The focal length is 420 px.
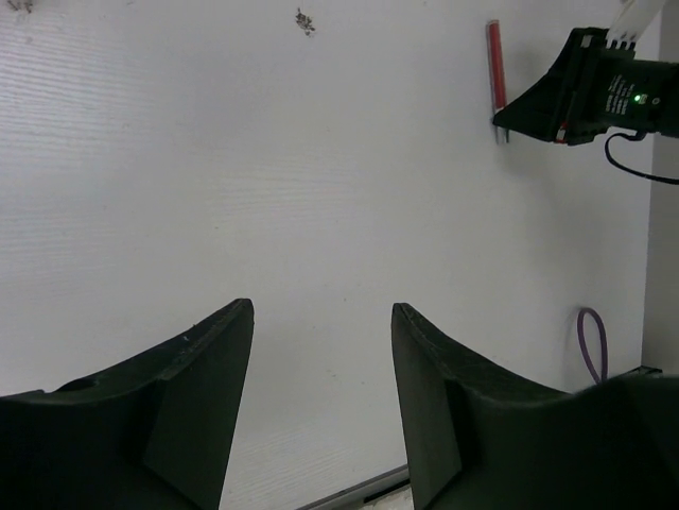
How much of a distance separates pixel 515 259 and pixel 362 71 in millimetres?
291

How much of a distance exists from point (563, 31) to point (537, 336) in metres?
0.390

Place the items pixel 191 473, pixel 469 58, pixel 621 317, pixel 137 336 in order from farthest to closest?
pixel 621 317 > pixel 469 58 > pixel 137 336 > pixel 191 473

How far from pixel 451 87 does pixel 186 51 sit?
0.876ft

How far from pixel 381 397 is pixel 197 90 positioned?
327 mm

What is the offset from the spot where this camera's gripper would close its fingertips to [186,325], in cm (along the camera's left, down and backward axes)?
(11.0, 3.2, -17.0)

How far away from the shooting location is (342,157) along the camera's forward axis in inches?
14.78

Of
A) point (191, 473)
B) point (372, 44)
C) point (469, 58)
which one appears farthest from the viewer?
point (469, 58)

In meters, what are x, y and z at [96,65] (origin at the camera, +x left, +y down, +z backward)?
(0.161, -0.132, -0.276)

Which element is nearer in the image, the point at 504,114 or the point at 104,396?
the point at 104,396

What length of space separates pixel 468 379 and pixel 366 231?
32.1 centimetres

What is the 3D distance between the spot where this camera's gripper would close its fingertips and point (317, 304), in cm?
22.8

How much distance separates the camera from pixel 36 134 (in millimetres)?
263

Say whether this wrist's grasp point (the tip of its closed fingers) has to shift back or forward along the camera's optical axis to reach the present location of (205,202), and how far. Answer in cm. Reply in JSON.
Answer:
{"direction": "forward", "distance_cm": 17.0}

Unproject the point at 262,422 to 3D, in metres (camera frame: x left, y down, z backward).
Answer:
(0.063, 0.139, -0.359)

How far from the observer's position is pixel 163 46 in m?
0.295

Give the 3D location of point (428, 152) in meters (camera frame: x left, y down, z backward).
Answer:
(-0.095, -0.112, -0.424)

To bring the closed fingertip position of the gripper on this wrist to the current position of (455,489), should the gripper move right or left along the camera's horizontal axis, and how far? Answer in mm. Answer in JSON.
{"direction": "right", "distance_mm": 27}

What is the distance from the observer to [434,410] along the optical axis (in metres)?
0.084

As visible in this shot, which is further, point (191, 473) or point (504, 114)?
point (504, 114)

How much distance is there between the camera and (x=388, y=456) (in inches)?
17.13

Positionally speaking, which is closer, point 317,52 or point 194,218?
point 194,218

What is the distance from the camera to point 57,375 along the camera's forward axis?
0.916ft

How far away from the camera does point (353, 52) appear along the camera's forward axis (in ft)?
1.220

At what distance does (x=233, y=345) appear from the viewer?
12.6 cm

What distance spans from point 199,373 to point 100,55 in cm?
27.6

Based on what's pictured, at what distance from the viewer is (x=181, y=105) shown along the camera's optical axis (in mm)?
304
